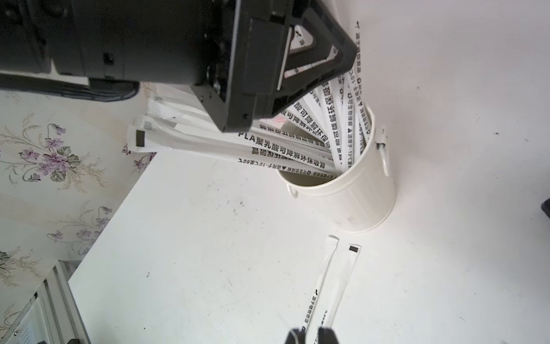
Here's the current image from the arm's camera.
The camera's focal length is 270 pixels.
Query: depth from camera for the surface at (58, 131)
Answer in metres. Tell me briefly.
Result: I'd say 0.567 metres.
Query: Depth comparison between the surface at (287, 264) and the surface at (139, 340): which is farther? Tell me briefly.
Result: That's the surface at (139, 340).
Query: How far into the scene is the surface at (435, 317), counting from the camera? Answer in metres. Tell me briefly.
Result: Depth: 0.220 metres.
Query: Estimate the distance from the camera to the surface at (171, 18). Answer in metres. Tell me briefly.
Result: It's about 0.114 metres away.
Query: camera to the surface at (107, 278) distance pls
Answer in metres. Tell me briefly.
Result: Its depth is about 0.505 metres.
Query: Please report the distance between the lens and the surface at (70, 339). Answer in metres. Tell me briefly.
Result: Approximately 0.484 metres.
